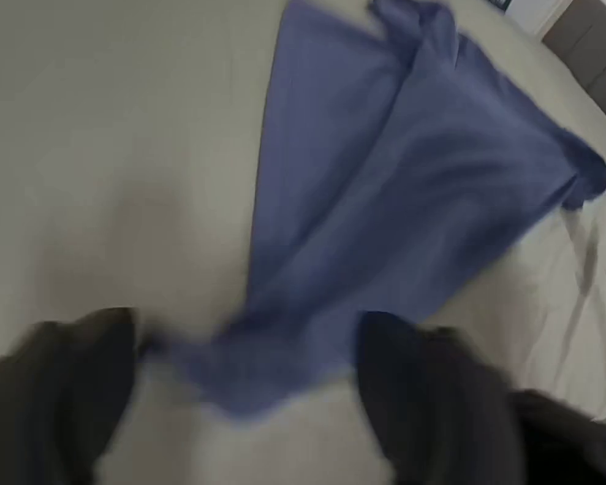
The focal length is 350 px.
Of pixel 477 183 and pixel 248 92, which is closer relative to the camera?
pixel 248 92

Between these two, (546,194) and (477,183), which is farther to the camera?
(546,194)

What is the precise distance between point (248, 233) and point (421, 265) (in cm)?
14.0

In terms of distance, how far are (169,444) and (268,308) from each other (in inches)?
4.01

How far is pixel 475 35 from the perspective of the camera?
615 millimetres

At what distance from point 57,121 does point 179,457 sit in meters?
0.235

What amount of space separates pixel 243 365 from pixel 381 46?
15.42 inches

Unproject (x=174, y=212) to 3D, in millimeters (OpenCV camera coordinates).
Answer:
(-82, -18, 213)

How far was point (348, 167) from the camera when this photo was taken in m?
0.286

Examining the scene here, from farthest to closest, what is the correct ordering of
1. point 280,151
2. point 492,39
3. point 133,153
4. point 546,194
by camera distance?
point 492,39 > point 546,194 > point 280,151 > point 133,153

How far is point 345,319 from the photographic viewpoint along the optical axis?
23.4cm

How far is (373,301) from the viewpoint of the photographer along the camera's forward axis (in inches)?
9.64

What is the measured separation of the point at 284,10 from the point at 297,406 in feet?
1.325

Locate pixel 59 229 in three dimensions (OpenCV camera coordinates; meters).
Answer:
(-0.145, -0.002, 0.176)

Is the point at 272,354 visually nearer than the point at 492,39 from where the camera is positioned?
Yes

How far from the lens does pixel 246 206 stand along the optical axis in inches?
9.25

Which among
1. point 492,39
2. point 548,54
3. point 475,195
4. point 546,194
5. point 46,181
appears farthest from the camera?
point 548,54

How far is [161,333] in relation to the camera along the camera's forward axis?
7.27 inches

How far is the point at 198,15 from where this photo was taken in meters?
0.293

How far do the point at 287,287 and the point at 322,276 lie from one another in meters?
0.028

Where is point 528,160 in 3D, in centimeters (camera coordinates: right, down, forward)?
(31.1, -9.3, 40.7)

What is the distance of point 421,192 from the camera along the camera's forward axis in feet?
1.001

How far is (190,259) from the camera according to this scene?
207 millimetres
